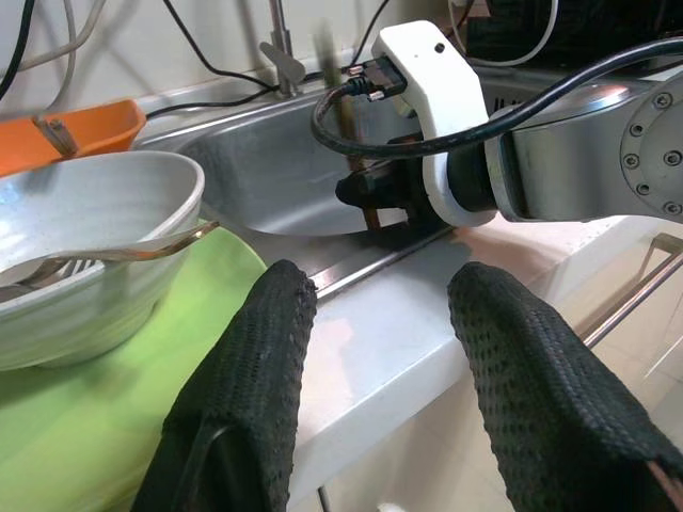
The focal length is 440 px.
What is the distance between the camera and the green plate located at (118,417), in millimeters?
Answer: 179 mm.
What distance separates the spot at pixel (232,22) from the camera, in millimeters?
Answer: 619 mm.
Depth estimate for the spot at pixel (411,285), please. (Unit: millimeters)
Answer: 252 mm.
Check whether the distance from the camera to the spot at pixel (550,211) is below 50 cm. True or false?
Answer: True.
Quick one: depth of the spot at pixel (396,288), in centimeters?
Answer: 25.0 cm.
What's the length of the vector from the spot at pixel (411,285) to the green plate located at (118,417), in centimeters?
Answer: 16.0 cm.
